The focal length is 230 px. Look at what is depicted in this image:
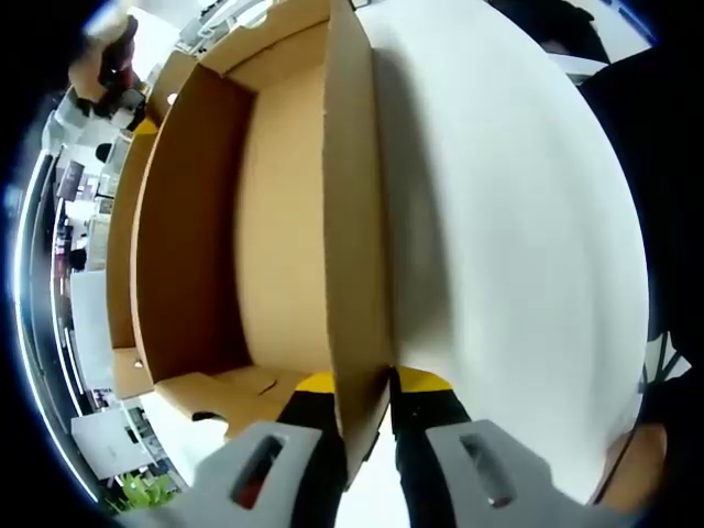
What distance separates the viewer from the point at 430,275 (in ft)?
0.447

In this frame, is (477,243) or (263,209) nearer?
(477,243)

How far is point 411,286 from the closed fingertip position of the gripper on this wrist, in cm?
5.0

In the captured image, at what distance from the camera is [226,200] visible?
186 millimetres

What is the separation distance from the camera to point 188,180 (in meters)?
0.147

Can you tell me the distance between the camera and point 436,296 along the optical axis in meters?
0.135

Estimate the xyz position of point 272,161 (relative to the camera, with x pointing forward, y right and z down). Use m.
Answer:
(0.172, -0.082, -0.089)

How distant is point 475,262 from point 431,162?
70mm

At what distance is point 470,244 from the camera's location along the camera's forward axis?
0.423 ft

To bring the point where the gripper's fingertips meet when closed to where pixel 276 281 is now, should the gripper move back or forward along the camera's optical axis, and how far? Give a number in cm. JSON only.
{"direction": "forward", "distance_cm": 4.4}

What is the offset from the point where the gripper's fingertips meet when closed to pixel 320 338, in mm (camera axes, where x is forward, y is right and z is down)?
(32, -31, 1)

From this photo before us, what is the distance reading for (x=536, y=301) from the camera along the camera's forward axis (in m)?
0.114

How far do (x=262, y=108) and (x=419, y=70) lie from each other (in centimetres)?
15.5

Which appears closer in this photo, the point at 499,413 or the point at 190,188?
the point at 499,413

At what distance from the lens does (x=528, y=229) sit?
0.117 meters

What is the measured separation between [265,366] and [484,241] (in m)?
0.192

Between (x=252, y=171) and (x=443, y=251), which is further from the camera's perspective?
(x=252, y=171)

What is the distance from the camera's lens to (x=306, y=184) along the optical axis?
16.2 cm

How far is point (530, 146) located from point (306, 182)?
0.166 meters

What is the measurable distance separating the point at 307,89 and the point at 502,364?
267mm

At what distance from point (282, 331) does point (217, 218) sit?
0.395ft

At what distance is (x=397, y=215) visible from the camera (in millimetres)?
144

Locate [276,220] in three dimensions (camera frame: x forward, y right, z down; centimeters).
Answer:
(16.9, -7.1, -3.5)

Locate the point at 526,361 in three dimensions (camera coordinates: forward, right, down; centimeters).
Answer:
(11.4, 10.1, 6.1)

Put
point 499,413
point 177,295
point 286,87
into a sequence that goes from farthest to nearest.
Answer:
point 286,87
point 177,295
point 499,413

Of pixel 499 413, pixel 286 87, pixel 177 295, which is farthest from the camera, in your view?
pixel 286 87

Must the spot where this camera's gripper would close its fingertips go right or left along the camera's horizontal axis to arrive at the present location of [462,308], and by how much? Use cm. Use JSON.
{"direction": "right", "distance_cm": 5.9}
